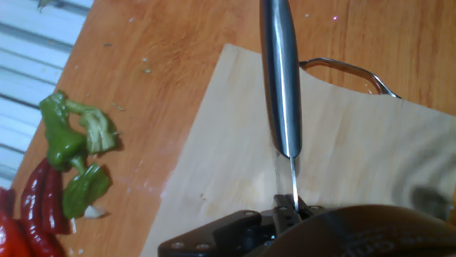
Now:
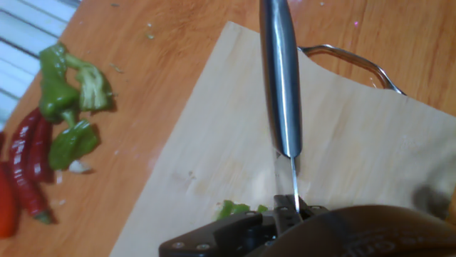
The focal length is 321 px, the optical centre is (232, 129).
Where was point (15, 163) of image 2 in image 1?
[30, 218]
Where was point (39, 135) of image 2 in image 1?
[51, 185]
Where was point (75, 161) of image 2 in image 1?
[89, 207]
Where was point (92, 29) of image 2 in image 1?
[87, 72]
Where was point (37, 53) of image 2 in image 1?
[37, 103]
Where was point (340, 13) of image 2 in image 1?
[325, 22]
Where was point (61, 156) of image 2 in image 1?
[76, 204]
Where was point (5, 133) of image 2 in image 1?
[14, 190]
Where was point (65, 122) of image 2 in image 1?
[74, 168]
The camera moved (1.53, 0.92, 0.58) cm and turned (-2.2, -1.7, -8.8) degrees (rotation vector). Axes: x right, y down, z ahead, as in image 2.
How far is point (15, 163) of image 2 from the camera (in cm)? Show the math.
Match in image 1: (30, 218)
Lens distortion: small
Without the rotation = (30, 218) rotated by (2.2, 1.7, 8.8) degrees = (35, 173)
Disparity in x = 35 − 15 = 20 px
Pixels from centre = 35 − 232 = -197 px
Depth = (focal length × move right − pixels from centre × move ahead) / disparity = (321 × 1.53 − (-197) × 0.58) / 20 = (491.13 − (-114.26)) / 20 = 605.39 / 20 = 30.3 cm
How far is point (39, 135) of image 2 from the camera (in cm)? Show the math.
Match in image 1: (51, 185)
Lens distortion: small
Without the rotation = (51, 185) rotated by (2.2, 1.7, 8.8) degrees = (59, 145)
Disparity in x = 59 − 39 = 20 px
Pixels from centre = 59 − 232 = -173 px
Depth = (focal length × move right − pixels from centre × move ahead) / disparity = (321 × 1.53 − (-173) × 0.58) / 20 = (491.13 − (-100.34)) / 20 = 591.47 / 20 = 29.6 cm
